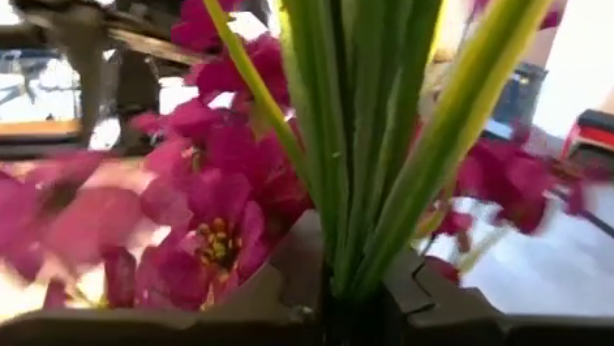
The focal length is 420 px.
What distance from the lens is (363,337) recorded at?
0.075 metres

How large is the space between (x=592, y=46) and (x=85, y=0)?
3388mm

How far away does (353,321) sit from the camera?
0.078m

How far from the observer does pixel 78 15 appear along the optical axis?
22.5 centimetres

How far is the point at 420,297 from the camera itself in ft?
0.215

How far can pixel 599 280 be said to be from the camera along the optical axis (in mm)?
1880

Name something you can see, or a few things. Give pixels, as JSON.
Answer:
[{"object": "blooms", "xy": [215, 212]}]

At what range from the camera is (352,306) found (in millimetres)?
78

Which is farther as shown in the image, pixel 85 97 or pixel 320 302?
pixel 85 97

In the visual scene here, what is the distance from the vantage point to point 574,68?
2.940 meters

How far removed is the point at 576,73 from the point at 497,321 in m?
3.502

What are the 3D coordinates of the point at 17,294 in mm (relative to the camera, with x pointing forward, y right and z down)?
(446, -315, 132)

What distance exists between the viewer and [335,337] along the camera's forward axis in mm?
82

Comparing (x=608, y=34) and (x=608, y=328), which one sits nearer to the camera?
(x=608, y=328)

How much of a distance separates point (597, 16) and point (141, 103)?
3163 millimetres

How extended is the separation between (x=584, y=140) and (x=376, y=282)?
3.197 meters

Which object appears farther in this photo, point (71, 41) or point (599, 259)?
point (599, 259)

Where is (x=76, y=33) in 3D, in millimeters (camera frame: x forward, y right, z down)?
(227, -129, -78)
